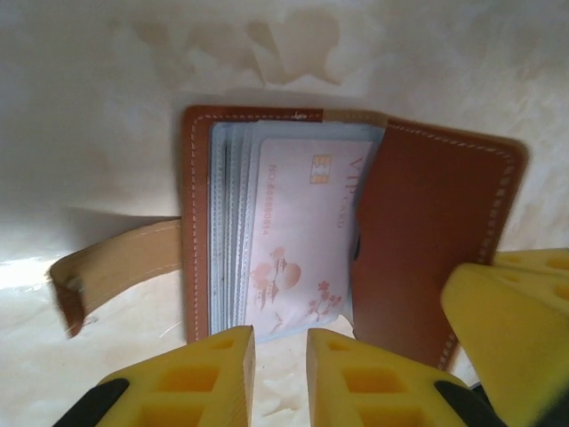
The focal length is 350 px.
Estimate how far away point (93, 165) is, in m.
0.111
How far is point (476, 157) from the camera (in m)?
0.102
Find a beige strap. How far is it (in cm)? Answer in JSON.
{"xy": [87, 277], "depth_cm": 10.4}
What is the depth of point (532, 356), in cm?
7.9
